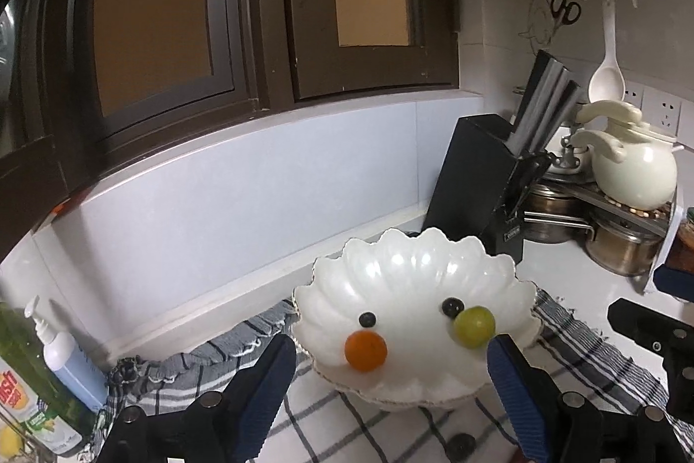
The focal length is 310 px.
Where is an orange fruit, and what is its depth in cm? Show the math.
Position in the image: (365, 347)
Edges: (346, 359), (384, 340)
Size in the image = √((384 - 346)² + (359 - 340)²) = 42 px
Actual size ≈ 4.5 cm
Distance = focal length · actual size / size in the image = 310 · 4.5 / 42 = 33.2 cm
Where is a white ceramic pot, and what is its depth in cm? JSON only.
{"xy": [635, 168], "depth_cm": 32.3}
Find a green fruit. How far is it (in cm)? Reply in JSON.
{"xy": [474, 324], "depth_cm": 32.2}
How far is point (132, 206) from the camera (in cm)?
25.6
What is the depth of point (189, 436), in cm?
5.6
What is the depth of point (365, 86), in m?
0.448
